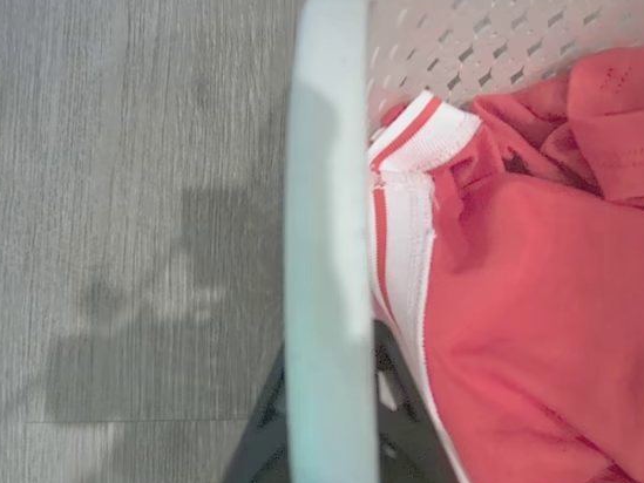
Operator: Find the depth of pixel (266, 269). Report lengths in centimetres.
Robot: Roughly 31.3 cm
Operator: Which is nearer to the camera, would you say: pixel (65, 338) or pixel (470, 337)?
Robot: Pixel (470, 337)
Operator: Farther one, pixel (21, 40) or pixel (510, 72)?
Robot: Pixel (21, 40)
Operator: Depth estimate for pixel (226, 94), please. Report lengths in centimetres.
Robot: Roughly 32.3 cm
Operator: What is the distance between the camera and pixel (7, 14) (centimetres)?
Robot: Roughly 31.7 cm
Operator: What distance is there between pixel (65, 338) and pixel (266, 269) (centimetres)?
Robot: Roughly 10.8 cm
